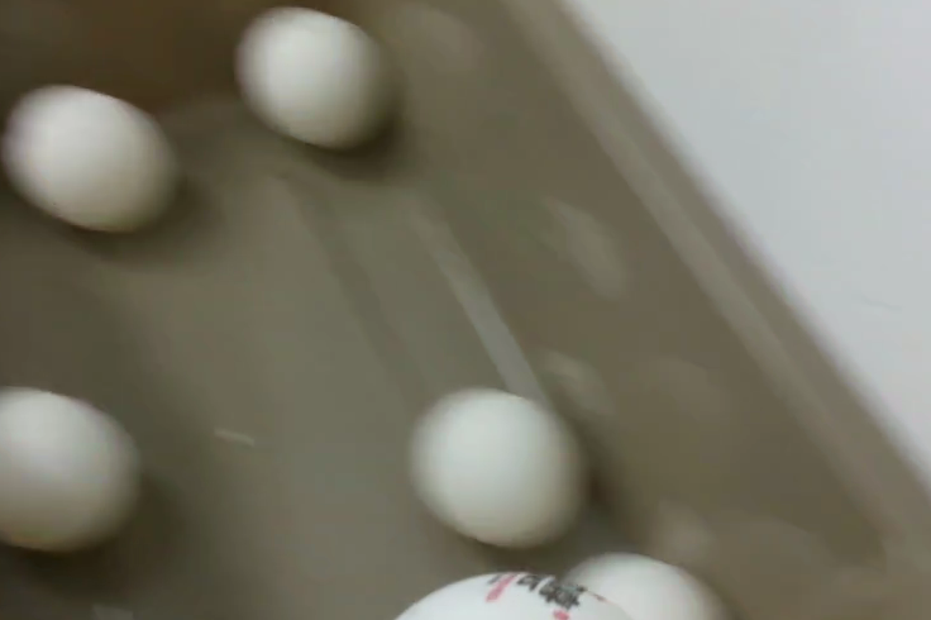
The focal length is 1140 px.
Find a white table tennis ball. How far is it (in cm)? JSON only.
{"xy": [37, 457], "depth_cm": 27.8}
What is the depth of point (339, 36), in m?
0.356
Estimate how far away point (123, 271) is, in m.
0.351
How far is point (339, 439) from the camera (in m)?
0.328
